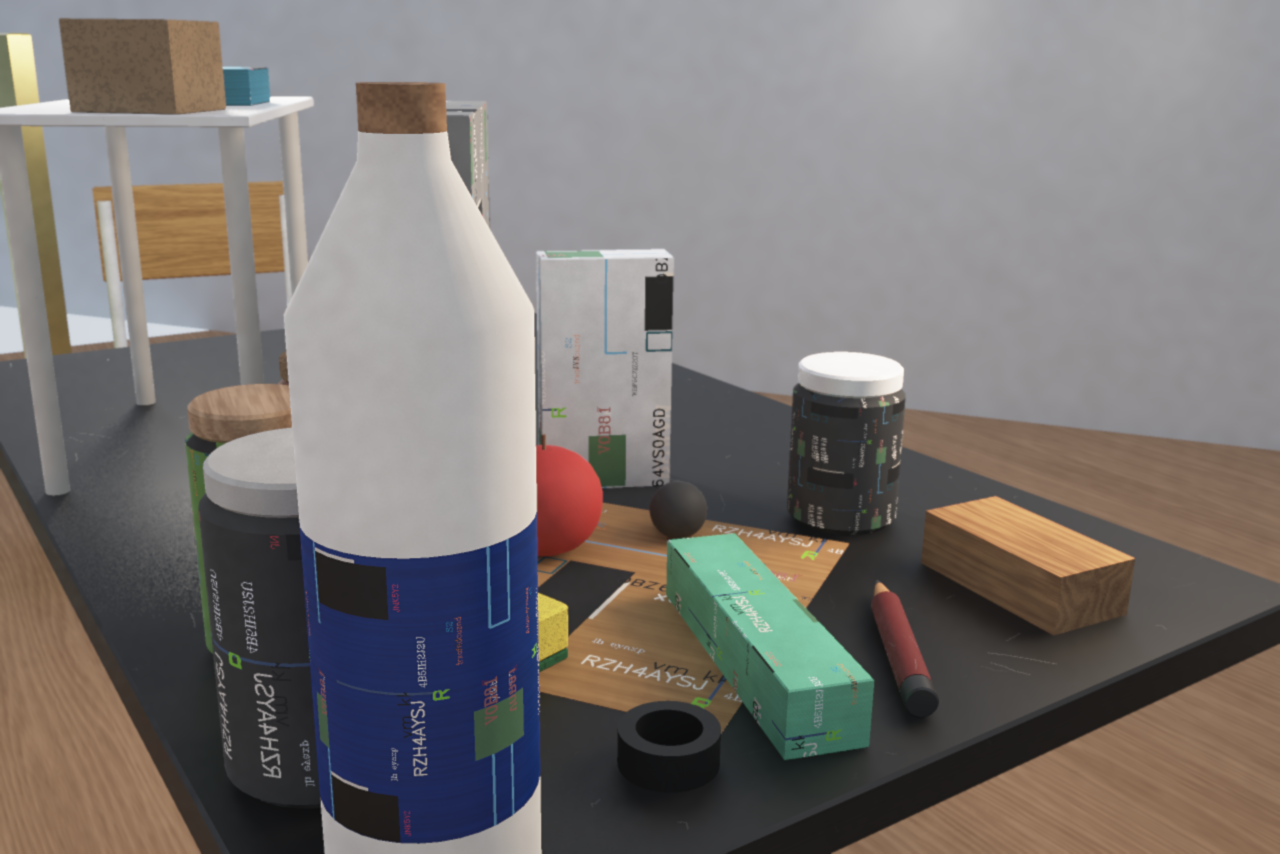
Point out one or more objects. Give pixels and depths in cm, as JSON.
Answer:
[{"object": "block", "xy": [1028, 564], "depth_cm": 71.7}]

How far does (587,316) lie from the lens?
0.888m

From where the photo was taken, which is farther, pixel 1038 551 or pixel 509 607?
pixel 1038 551

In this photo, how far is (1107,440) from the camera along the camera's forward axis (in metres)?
3.782

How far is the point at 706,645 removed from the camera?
26.73 inches

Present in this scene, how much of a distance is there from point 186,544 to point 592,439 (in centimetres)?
29.6

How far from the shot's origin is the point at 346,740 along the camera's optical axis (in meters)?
0.446

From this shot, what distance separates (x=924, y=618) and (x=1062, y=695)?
10.4 centimetres

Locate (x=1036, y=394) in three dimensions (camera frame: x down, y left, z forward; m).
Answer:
(-0.105, -1.282, 3.922)

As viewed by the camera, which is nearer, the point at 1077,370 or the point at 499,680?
the point at 499,680

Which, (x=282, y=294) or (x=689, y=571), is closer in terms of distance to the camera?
(x=689, y=571)

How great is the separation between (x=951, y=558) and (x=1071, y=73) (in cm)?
325.8

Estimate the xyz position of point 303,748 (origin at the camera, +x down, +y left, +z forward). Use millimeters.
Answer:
(138, 145, 521)

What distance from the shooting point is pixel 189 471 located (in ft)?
2.079

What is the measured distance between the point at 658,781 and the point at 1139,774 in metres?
1.745

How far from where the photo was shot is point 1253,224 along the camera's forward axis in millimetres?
3562

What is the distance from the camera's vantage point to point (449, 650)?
0.430 m

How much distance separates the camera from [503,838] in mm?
467
